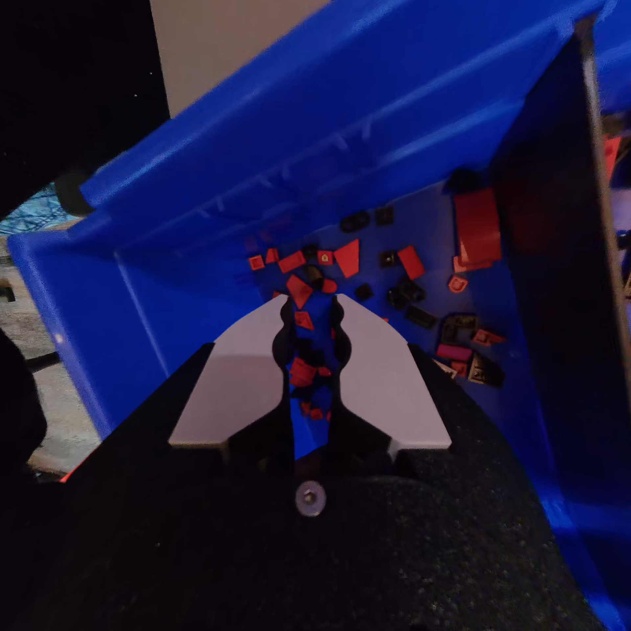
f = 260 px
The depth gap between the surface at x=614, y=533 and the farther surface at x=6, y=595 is 28 mm.
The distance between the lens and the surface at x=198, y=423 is 67 mm.
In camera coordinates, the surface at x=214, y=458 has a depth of 61 mm.
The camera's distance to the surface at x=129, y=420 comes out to 68 mm.
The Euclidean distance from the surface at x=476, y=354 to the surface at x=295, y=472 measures 116 mm.
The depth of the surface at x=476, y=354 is 137 mm.
